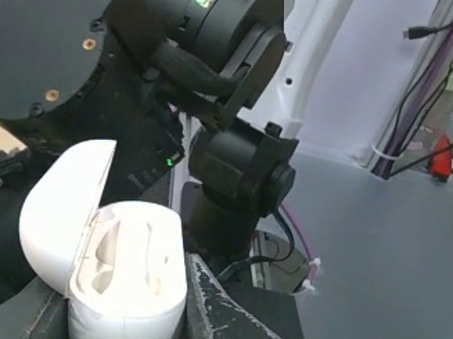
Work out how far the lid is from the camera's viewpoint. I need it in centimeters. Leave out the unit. 11
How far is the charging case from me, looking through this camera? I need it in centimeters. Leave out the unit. 10
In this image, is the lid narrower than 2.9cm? Yes.
